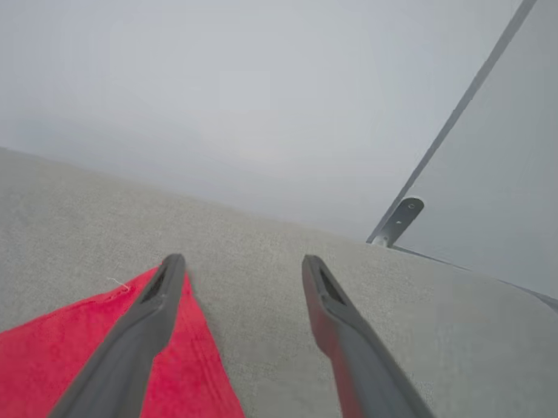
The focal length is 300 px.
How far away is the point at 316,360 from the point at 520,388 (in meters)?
0.210

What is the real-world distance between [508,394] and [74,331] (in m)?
0.410

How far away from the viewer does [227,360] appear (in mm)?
255

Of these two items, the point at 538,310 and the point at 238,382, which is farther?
the point at 538,310

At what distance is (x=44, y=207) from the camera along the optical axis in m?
0.316

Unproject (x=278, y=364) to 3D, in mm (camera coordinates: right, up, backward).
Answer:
(-1, -138, -264)

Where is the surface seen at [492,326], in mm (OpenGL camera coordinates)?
(231, -129, -351)

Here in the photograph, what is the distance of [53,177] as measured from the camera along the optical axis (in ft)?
1.144

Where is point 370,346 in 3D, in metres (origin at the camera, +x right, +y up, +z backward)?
(0.021, -0.032, -0.073)

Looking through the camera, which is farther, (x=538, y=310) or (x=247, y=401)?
(x=538, y=310)

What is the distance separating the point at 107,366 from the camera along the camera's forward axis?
0.057m

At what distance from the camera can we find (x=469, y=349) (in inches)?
12.76

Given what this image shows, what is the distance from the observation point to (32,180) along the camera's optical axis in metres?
0.338

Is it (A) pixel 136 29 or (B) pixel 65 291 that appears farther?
(A) pixel 136 29

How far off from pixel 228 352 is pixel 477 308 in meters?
0.286

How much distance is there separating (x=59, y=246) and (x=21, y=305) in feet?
0.220

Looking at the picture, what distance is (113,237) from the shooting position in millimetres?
308

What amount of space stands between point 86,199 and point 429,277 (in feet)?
1.384

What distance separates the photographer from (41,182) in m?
0.340

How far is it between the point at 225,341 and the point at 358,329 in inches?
8.61

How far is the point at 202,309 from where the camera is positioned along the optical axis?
278mm
